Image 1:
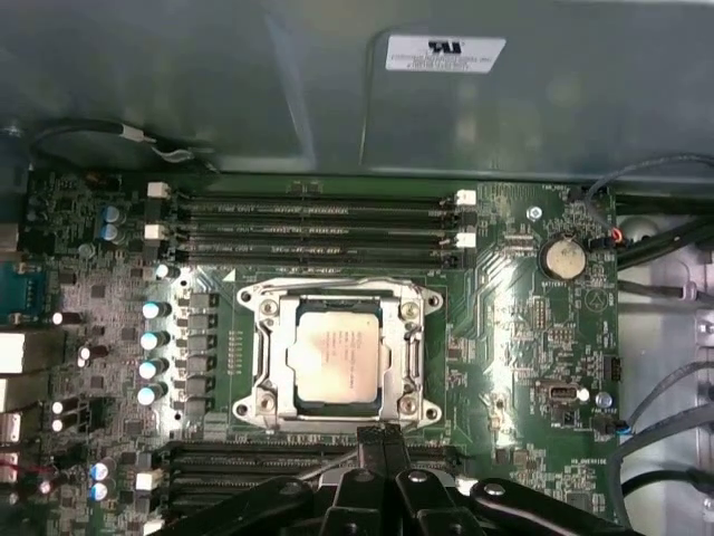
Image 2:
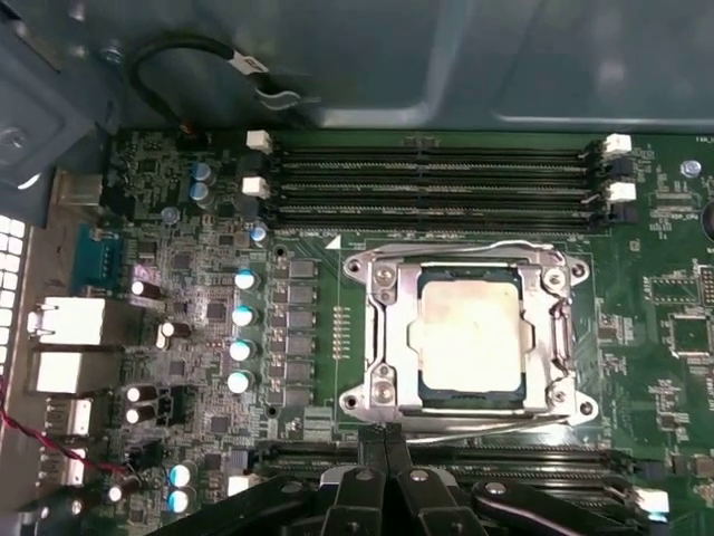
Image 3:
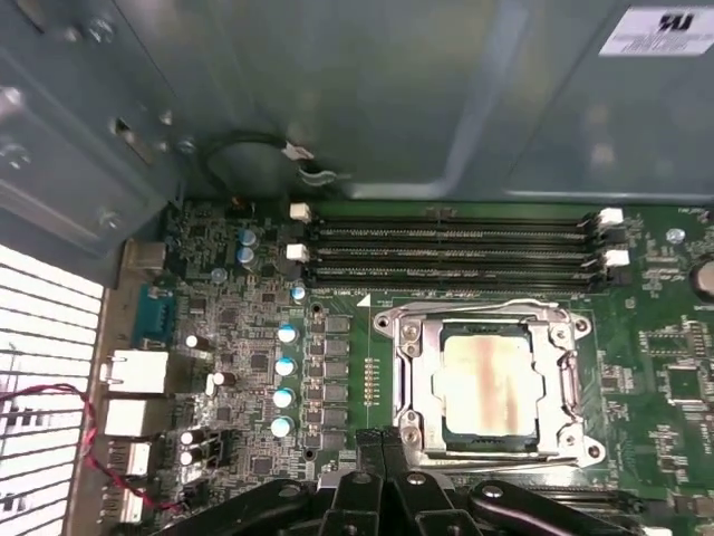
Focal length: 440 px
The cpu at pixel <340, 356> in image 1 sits 21.3 cm from the camera.
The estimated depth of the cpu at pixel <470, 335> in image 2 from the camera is 17.4 cm.
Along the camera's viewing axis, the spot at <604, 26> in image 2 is 13.6 cm out.
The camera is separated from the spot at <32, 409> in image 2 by 15.9 cm.
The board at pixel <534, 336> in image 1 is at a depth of 22.4 cm.
